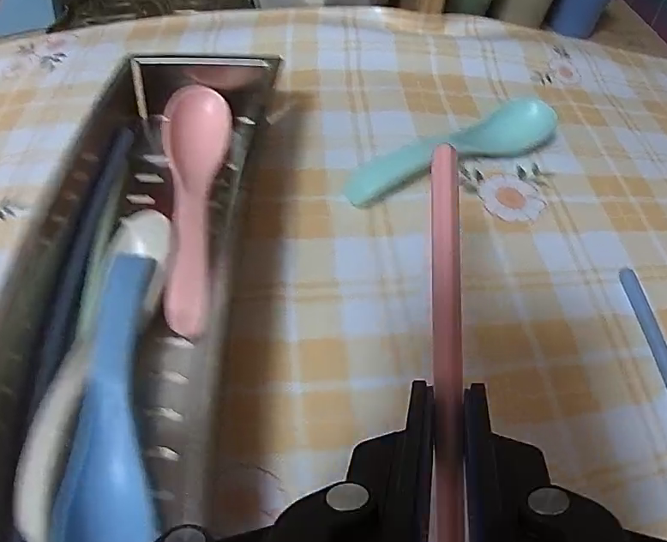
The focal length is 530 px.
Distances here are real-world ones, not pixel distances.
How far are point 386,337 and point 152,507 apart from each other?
4.61 inches

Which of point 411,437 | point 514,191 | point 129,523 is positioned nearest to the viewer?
point 411,437

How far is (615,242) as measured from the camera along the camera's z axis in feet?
0.861

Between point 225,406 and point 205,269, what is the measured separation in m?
0.057

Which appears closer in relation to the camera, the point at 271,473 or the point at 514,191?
the point at 271,473

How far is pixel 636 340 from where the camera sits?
22.2 centimetres

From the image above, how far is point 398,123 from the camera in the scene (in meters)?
0.312

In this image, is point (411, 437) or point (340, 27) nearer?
point (411, 437)

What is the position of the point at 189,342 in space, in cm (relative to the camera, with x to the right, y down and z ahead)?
(-6.0, 2.9, 21.1)

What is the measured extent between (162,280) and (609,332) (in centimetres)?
20.3

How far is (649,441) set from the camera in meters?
0.190

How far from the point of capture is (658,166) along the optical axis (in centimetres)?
31.1

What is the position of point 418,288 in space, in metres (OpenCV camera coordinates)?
(0.038, 0.008, 0.236)

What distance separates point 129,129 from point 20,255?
114mm

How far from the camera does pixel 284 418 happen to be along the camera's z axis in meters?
0.196

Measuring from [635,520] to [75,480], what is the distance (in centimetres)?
21.2

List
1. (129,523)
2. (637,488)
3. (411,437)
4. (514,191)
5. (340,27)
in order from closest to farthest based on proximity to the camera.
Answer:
(411,437)
(129,523)
(637,488)
(514,191)
(340,27)

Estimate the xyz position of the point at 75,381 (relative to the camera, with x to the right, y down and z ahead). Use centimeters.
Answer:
(-9.7, 4.0, 17.7)

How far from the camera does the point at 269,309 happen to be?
0.741 ft

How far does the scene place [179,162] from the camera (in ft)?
0.846

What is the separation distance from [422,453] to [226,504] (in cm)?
11.0

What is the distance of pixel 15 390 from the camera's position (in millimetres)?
174

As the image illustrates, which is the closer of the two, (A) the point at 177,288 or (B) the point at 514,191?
(A) the point at 177,288
